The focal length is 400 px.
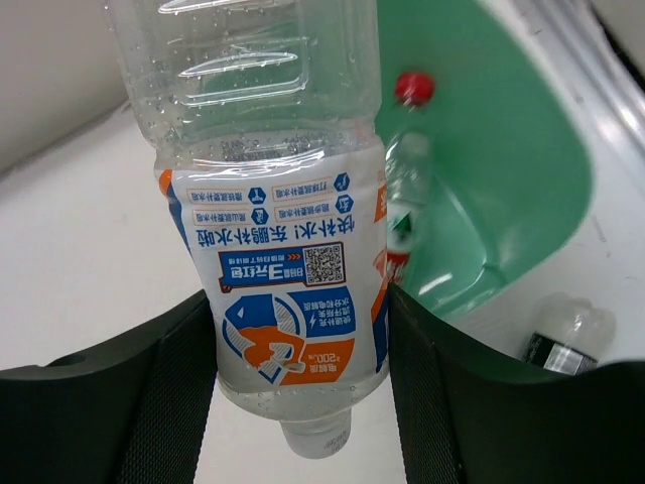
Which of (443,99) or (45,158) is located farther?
(45,158)

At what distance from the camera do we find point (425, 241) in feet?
1.445

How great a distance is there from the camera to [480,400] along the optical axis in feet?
0.184

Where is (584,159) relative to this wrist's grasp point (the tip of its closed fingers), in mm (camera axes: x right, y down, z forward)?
(132, -59, 39)

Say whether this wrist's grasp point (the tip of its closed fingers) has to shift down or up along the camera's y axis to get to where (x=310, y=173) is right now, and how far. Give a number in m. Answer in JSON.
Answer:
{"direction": "up", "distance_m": 0.036}

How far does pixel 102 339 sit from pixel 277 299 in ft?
1.742

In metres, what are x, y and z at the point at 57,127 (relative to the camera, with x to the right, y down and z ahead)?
(-0.423, -0.193, 0.623)

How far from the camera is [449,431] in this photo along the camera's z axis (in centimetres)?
7.0

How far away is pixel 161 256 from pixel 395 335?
486 mm

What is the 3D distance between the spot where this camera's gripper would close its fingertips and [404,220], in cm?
19.1

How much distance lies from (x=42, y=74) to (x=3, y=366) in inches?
16.77

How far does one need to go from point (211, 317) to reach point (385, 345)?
57mm

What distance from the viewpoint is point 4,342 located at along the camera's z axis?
588 mm

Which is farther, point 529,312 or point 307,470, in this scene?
point 307,470

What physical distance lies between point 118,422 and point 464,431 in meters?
0.062

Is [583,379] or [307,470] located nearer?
[583,379]

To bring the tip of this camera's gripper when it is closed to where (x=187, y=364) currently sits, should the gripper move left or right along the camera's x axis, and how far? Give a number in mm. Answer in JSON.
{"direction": "left", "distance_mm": 31}

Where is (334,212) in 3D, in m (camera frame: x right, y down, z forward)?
(0.003, -0.010, 0.107)

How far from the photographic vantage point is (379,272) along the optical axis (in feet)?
0.391

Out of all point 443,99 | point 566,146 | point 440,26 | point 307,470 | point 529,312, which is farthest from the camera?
point 307,470

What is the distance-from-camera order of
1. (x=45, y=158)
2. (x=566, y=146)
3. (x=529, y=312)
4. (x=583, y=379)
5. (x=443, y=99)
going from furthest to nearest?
(x=45, y=158)
(x=529, y=312)
(x=443, y=99)
(x=566, y=146)
(x=583, y=379)

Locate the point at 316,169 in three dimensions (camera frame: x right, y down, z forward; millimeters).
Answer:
(-2, -20, 103)

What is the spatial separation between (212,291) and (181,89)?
5.8 cm

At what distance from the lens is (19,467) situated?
5.5 cm

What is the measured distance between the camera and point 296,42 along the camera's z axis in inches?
4.19

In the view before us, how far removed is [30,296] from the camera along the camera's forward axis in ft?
1.939

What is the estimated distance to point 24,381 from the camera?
5.7 centimetres
